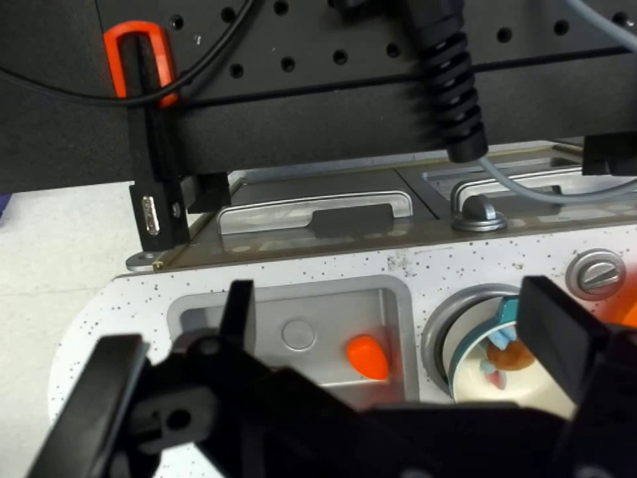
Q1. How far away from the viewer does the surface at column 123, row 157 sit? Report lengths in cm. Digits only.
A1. 27.5

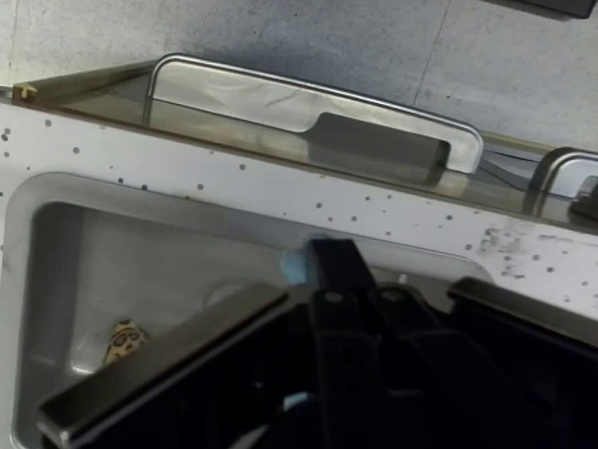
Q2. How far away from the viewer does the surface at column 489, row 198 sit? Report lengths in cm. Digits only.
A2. 29.4

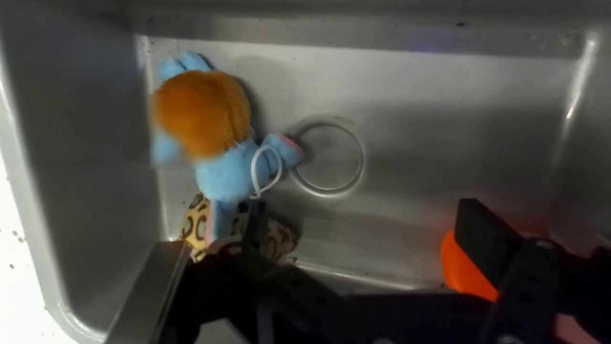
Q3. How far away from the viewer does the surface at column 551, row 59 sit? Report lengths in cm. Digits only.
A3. 15.2

